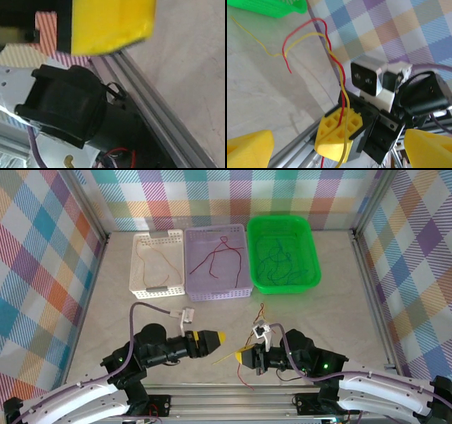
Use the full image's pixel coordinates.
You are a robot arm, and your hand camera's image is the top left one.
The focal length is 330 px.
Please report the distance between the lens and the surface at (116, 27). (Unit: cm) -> 14.1 cm
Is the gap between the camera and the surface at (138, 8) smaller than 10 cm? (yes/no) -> no
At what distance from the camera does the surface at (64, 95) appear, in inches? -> 14.8 in
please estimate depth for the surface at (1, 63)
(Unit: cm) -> 70.0 cm
